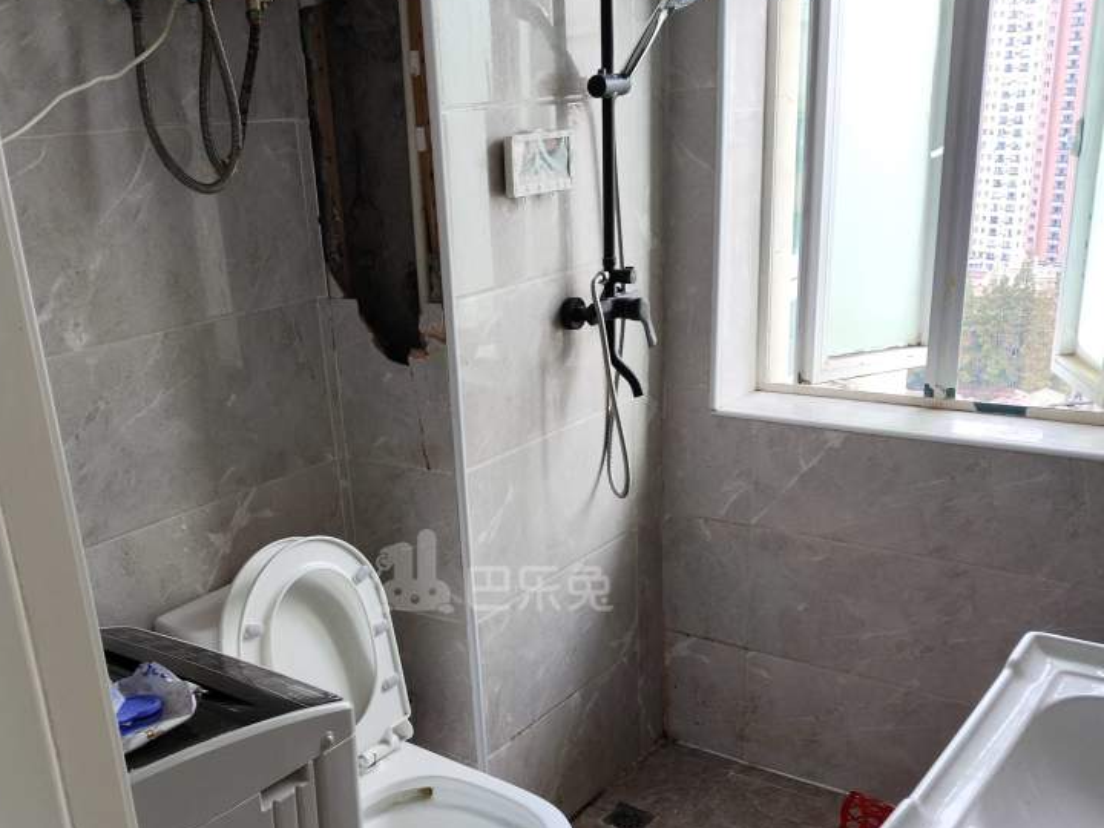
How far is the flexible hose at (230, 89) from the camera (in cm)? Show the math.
Endpoints: (247, 13), (238, 166)
Real size ≈ 23.0 cm
Apparent size = sqrt((247 - 238)^2 + (166 - 13)^2) = 153 px
Focal length ≈ 1130 px
Distance = focal length * real size / apparent size = 1130 * 23.0 / 153 = 169.9 cm
